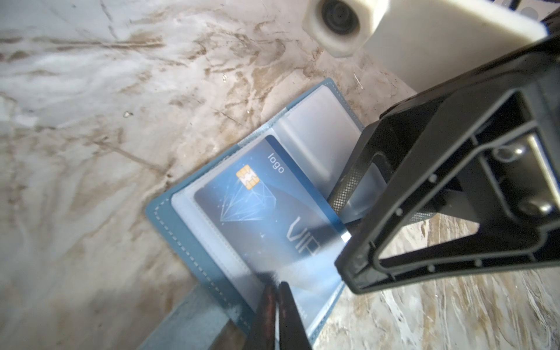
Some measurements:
Prompt: What's the blue credit card seen at 263,204's width?
(A) 10.9 cm
(B) 5.4 cm
(C) 22.0 cm
Response: B

Prompt: Checking: how far is the blue credit card seen at 263,204 from my camera right now?
(A) 5.3 cm
(B) 2.7 cm
(C) 10.3 cm
Response: C

Prompt: Length of the blue credit card seen at 263,204?
(A) 8.5 cm
(B) 14.2 cm
Response: A

